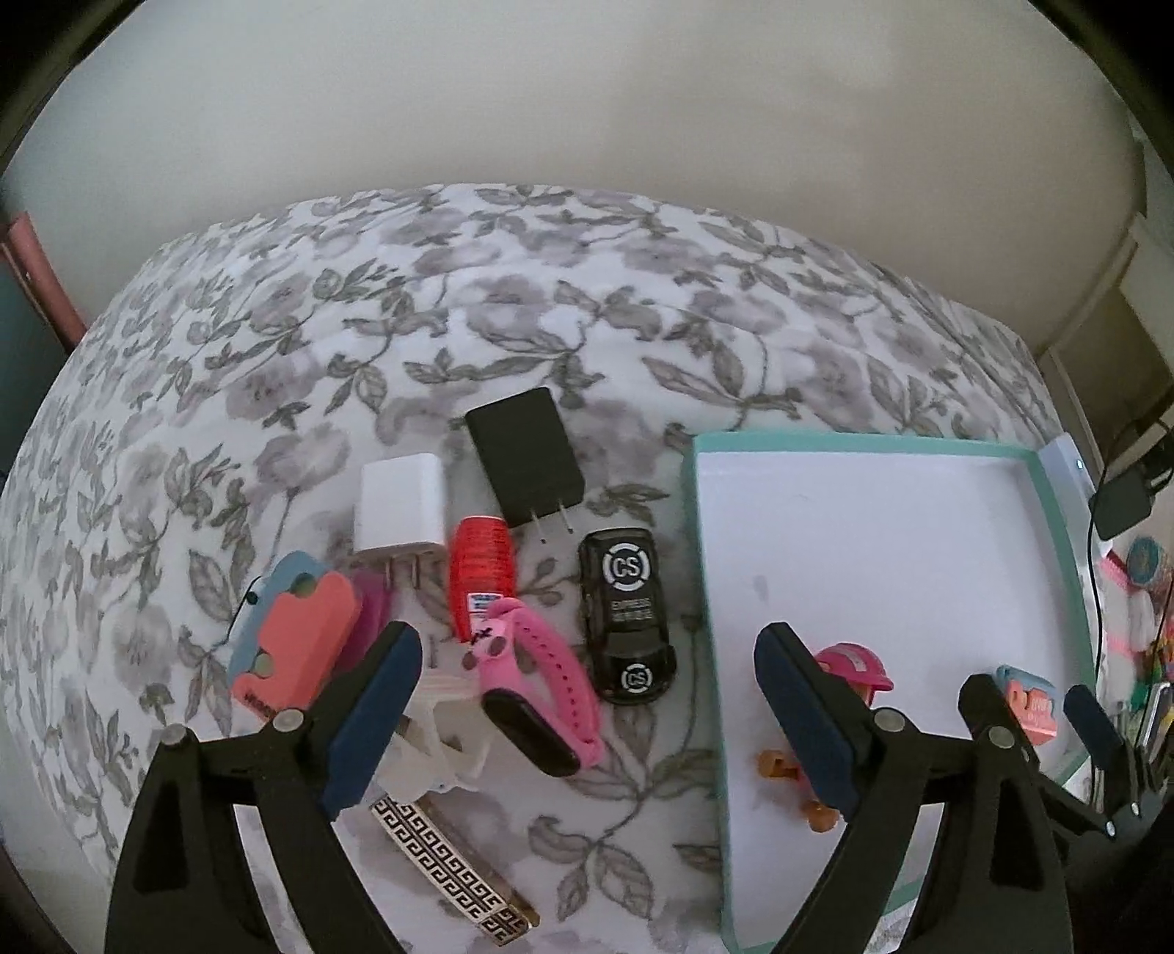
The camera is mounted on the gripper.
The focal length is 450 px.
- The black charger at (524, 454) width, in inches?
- 1.5 inches
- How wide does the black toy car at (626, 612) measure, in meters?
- 0.034 meters
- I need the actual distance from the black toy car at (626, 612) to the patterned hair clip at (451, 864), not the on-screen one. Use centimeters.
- 12.2 centimeters
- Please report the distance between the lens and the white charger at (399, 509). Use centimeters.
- 17.6 centimeters
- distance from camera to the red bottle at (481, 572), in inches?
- 6.7 inches
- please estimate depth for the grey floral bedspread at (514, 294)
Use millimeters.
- 270 millimeters
